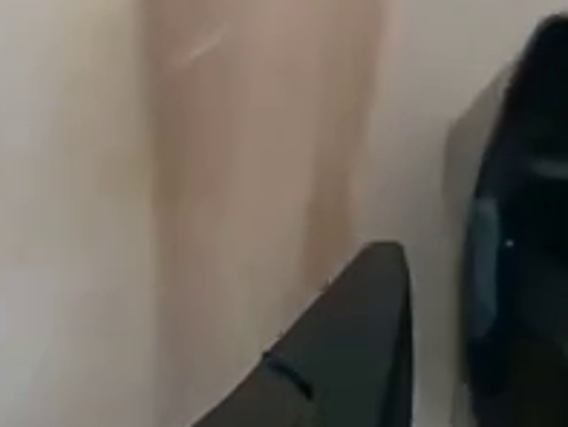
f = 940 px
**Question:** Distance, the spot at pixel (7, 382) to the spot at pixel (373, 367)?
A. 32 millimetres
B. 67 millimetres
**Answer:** B

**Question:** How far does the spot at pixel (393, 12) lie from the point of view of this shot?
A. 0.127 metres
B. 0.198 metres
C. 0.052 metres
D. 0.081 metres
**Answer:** A

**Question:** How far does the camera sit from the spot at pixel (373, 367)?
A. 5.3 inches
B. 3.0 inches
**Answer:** B

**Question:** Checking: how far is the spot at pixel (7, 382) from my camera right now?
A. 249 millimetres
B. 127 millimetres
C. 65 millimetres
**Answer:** B

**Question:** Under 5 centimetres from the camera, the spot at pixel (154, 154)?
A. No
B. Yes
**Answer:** A

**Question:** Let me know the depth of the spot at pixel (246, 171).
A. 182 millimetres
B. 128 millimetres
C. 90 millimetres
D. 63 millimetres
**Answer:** B

